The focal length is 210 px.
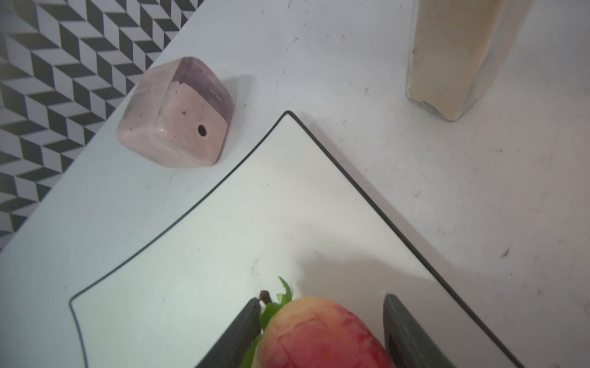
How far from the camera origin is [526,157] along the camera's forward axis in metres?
0.120

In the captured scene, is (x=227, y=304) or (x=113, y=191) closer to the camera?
(x=227, y=304)

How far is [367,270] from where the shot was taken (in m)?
0.121

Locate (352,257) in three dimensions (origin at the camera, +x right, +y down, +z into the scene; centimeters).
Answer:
(2.5, 3.8, 12.6)

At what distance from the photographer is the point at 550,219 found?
10.6 cm

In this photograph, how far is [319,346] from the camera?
7.3 centimetres

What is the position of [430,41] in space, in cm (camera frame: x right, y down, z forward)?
(6.4, -7.6, 11.1)

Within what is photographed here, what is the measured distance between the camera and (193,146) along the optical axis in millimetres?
171

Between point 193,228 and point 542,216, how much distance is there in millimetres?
232

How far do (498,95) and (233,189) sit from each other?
0.203 m

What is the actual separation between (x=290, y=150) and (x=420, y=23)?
109mm

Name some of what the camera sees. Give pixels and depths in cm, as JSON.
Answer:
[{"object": "red strawberry", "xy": [319, 334], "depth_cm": 7.6}, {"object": "white plate", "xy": [223, 238], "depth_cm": 16.0}]

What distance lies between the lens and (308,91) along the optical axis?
0.192 meters

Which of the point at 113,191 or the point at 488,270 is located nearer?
the point at 488,270

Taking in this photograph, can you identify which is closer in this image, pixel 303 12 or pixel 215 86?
pixel 215 86

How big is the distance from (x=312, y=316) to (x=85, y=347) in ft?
0.709

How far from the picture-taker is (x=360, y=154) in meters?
0.151

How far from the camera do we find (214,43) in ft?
0.932
